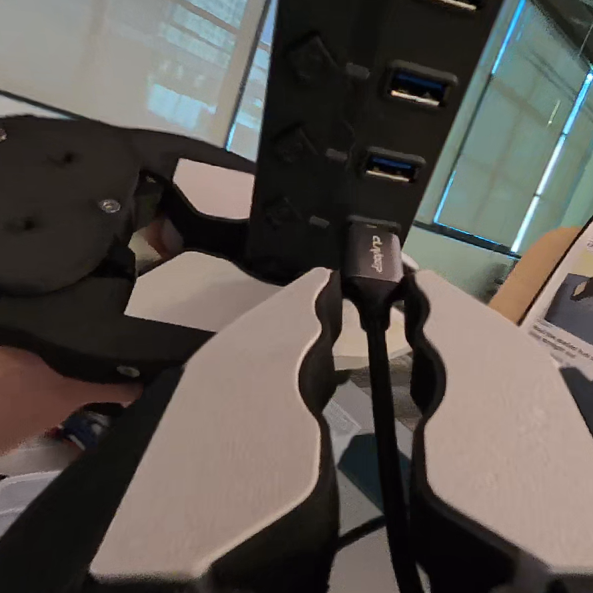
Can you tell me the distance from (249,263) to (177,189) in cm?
3.7

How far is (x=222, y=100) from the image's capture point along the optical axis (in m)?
3.17

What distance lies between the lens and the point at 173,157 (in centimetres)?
19.4

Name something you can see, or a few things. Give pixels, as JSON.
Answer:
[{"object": "black cable", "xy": [387, 428]}]

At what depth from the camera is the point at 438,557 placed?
7.0cm

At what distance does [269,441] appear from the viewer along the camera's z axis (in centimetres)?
8.2

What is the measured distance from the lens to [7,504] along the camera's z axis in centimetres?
31.8

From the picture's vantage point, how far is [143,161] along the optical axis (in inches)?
7.47

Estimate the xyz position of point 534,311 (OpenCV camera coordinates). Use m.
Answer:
(0.236, 0.015, 0.493)

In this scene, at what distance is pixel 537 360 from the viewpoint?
0.09m

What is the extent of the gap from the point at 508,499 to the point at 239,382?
0.05 m

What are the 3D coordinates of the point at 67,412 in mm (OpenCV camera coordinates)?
(-70, 37, 184)

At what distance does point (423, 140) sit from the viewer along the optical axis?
0.435ft
